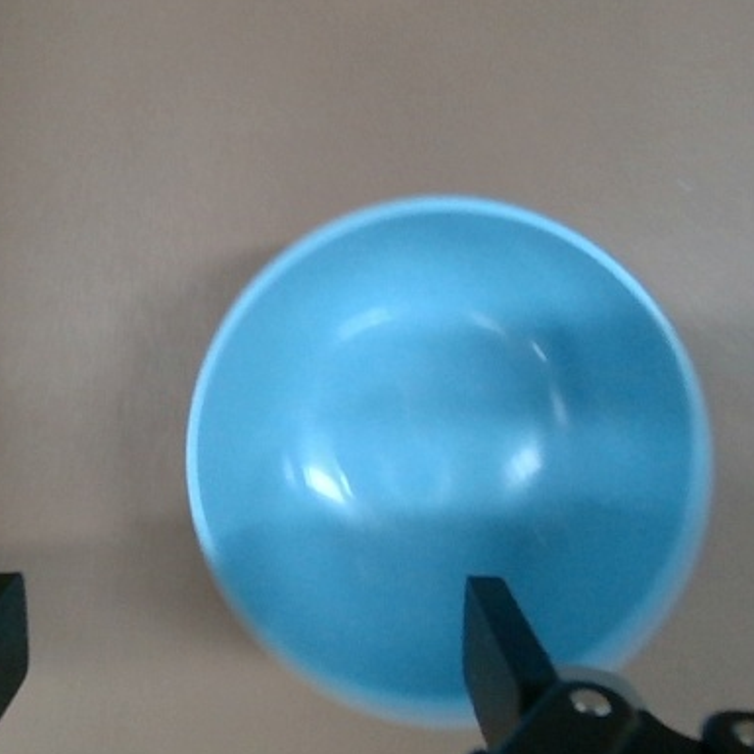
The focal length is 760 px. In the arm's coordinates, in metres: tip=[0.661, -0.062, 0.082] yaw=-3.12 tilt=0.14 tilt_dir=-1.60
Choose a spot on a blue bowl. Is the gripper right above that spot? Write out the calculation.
Blue bowl: pixel (445, 394)
Spot straight below the gripper: (253, 572)
Gap right in the picture ≈ 0.059 m
Gap up in the picture ≈ 0.046 m
Picture right, in the arm's axes = (cos(yaw), sin(yaw)) = (cos(-3.12), sin(-3.12)) = (-1.000, -0.022)
Picture up, in the arm's axes = (-sin(yaw), cos(yaw)) = (0.022, -1.000)
Move = gap right × picture right + gap up × picture up = 0.059 × (-1.000, -0.022) + 0.046 × (0.022, -1.000) = (-0.058, -0.047) m
New position = tip + move = (0.661, -0.062) + (-0.058, -0.047) = (0.603, -0.109) m
Length of the move = √((-0.058)² + (-0.047)²) = 0.075 m
Lined up (within 0.02 m)? 0.075 ≥ 0.02, so no
